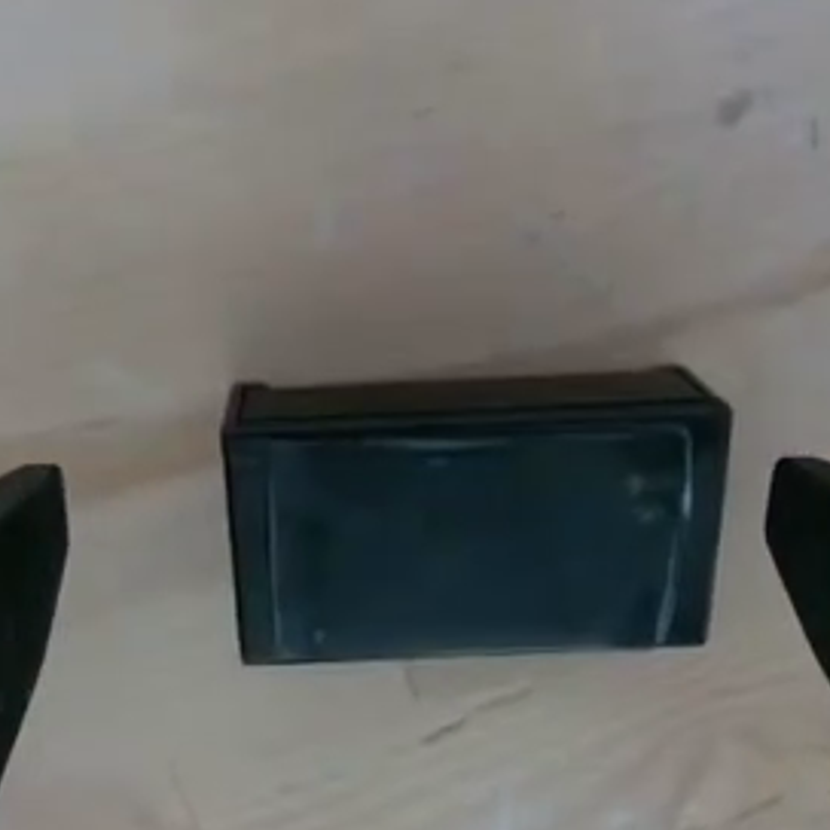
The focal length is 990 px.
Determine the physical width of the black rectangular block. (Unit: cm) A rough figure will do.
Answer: 4 cm, roughly.
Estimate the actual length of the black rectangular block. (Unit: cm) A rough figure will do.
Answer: I'd say 6 cm.
